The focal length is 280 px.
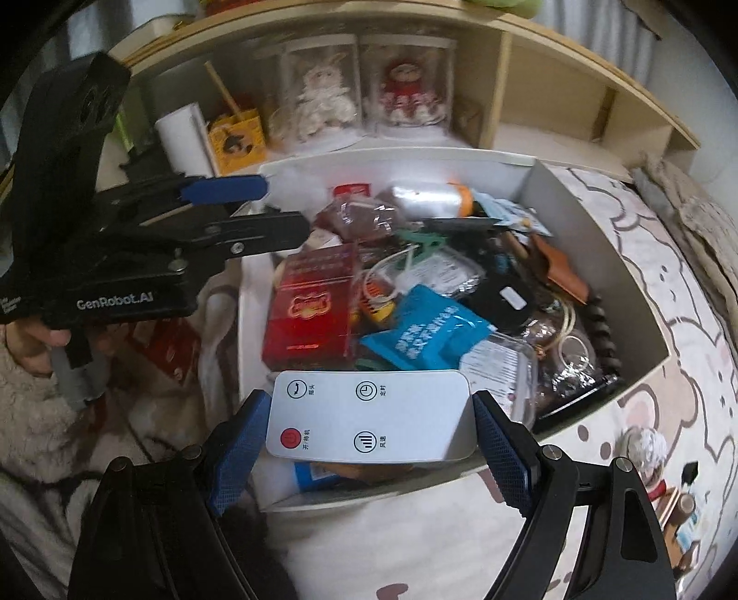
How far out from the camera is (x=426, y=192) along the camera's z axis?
0.830ft

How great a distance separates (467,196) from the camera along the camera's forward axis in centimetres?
26.2

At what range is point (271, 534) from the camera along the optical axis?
177mm

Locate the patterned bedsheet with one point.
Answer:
(681,333)

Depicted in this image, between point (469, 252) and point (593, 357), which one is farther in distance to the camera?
point (469, 252)

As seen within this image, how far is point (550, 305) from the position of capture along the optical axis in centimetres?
18.6

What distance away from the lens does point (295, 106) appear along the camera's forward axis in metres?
0.366

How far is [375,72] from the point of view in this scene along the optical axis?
357 mm

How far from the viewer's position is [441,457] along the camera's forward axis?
0.094 m

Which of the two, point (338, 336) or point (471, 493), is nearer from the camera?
point (338, 336)

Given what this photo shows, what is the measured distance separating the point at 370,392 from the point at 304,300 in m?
0.093

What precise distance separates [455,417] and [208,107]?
74.4 centimetres

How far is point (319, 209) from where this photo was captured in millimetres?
206

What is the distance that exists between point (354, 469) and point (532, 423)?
0.105 metres

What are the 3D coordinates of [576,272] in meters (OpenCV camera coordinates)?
(0.215, -0.048, 0.241)

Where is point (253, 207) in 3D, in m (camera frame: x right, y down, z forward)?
(-0.091, -0.085, 0.193)

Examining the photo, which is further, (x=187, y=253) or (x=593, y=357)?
(x=593, y=357)

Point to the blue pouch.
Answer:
[428,333]

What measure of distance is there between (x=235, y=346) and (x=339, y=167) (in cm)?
20.2
